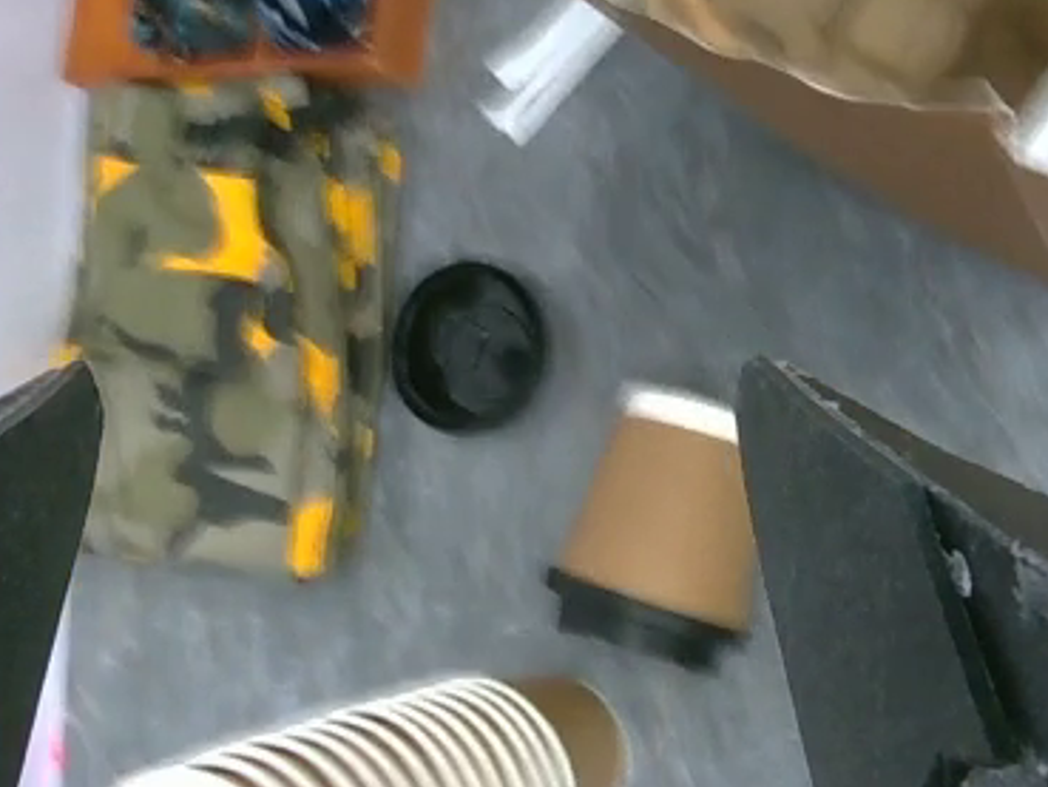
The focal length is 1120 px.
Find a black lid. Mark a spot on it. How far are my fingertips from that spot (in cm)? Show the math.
Where the fingertips would meet: at (415, 391), depth: about 14.9 cm
Black lid: at (472, 348), depth: about 57.7 cm
Ahead = object depth - fingertip depth = 57.7 - 14.9 = 42.8 cm
Right of the fingertips: about 2.5 cm
Down from the fingertips: about 3.1 cm
Total distance = sqrt(ahead^2 + right^2 + down^2) = sqrt(42.8^2 + 2.5^2 + 3.1^2) = 43.0 cm
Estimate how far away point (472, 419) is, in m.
0.554
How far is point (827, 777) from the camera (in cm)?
11.7
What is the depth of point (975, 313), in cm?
46.1
